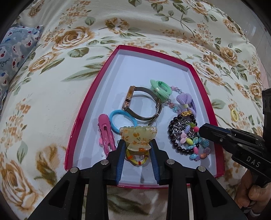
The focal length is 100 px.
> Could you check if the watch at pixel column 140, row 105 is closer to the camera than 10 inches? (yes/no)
Yes.
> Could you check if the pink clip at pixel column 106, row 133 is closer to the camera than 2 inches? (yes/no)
No.
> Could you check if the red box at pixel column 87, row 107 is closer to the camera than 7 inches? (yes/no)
Yes.
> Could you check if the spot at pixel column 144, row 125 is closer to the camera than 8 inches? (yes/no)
Yes.
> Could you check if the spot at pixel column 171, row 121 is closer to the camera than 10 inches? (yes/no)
Yes.
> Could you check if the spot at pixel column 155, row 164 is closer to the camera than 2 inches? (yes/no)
No.
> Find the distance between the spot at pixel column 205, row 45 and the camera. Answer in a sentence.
The camera sees the spot at pixel column 205, row 45 at a depth of 14.9 inches.
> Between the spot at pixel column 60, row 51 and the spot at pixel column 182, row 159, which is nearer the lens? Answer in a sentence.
When the spot at pixel column 182, row 159 and the spot at pixel column 60, row 51 are compared by distance to the camera, the closer is the spot at pixel column 182, row 159.
